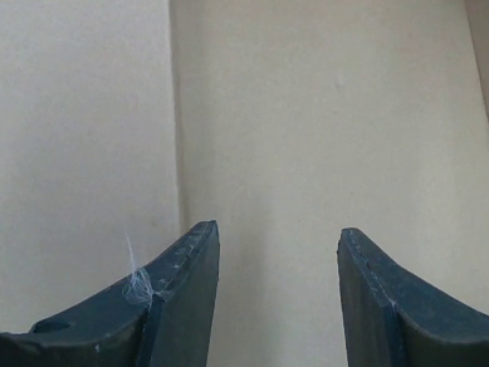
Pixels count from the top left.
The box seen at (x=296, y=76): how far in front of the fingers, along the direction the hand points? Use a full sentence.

Looking down the gripper's axis, the fingertips are behind the box seen at (x=296, y=76) by 0.127m.

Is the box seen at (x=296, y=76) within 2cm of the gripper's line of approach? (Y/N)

N

